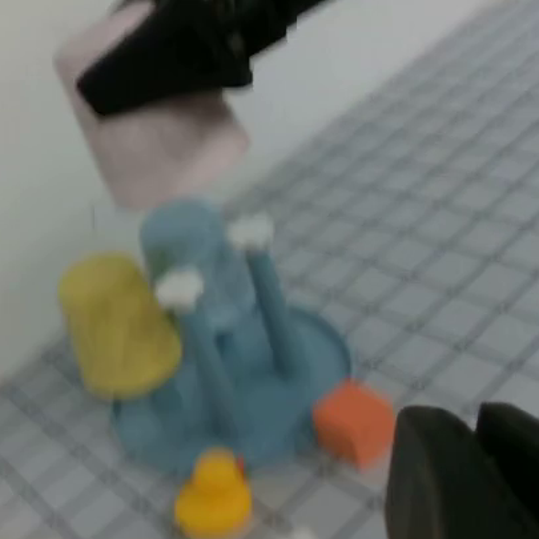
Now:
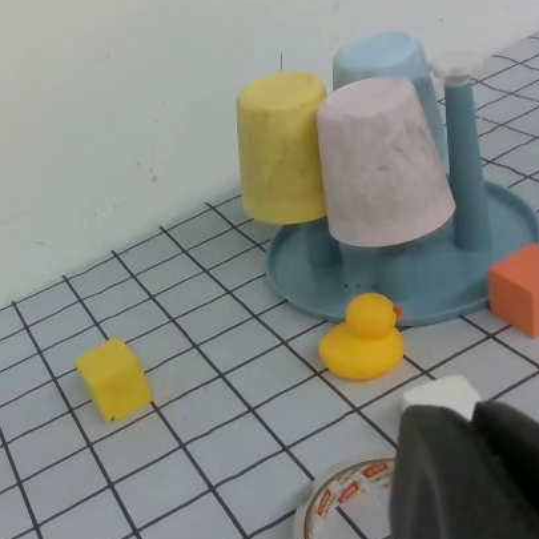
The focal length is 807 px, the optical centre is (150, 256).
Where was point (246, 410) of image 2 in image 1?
out of view
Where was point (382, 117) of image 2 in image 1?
[195, 305]
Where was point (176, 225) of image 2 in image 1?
[15, 383]
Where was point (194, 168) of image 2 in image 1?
[27, 323]
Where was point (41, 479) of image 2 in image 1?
out of view
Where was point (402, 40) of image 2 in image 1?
[201, 210]
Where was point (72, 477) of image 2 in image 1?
out of view
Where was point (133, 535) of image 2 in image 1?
out of view
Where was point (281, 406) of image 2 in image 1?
out of view
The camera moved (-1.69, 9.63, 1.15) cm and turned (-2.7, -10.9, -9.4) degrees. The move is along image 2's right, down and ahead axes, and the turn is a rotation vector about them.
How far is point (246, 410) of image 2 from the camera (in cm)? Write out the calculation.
Match in image 1: out of view, so can't triangulate
Depth ≈ 49.4 cm
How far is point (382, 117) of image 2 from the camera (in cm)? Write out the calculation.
Match in image 1: (195, 305)
Lens distortion: small
Corrected for the turn = (195, 305) rotated by (2.7, 10.9, 9.4) degrees = (346, 288)
Parallax in y = 288 − 117 = 171 px
Pixels from centre = 288 − 256 = 32 px
Depth = (focal length × move down − pixels from centre × move ahead) ÷ parallax = (807 × 9.63 − 32 × 1.15) ÷ 171 = (7771.41 − 36.8) ÷ 171 = 7734.61 ÷ 171 = 45.2 cm
